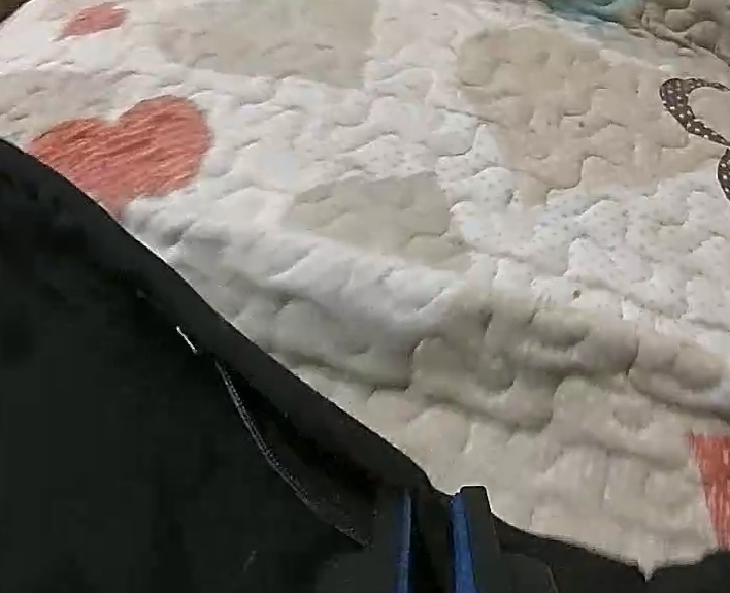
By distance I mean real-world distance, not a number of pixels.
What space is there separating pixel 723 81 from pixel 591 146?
0.350 feet

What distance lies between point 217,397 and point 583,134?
0.174 metres

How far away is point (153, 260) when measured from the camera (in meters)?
0.196

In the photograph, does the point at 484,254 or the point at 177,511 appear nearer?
the point at 177,511

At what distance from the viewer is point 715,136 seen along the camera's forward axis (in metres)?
0.241

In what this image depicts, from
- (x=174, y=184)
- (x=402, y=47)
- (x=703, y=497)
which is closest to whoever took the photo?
(x=703, y=497)

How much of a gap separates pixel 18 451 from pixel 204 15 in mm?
241

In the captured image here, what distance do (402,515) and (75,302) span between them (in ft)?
0.492

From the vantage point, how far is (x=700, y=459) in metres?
0.163

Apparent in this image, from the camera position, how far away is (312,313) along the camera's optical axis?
0.192 m

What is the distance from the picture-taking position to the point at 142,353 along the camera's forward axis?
19.2 centimetres

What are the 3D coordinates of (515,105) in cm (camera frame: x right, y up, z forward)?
(6.2, 8.1, 25.6)

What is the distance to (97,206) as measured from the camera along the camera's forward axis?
8.27 inches

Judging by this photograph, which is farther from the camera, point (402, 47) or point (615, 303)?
point (402, 47)

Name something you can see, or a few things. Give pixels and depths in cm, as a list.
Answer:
- bedspread [534, 164]: 23.5 cm
- black pants [19, 370]: 19.1 cm

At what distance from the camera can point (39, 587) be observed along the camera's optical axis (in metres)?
0.149

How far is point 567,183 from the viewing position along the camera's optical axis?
22.8 cm

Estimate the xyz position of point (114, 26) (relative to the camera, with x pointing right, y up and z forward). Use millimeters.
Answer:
(-140, 149, 311)
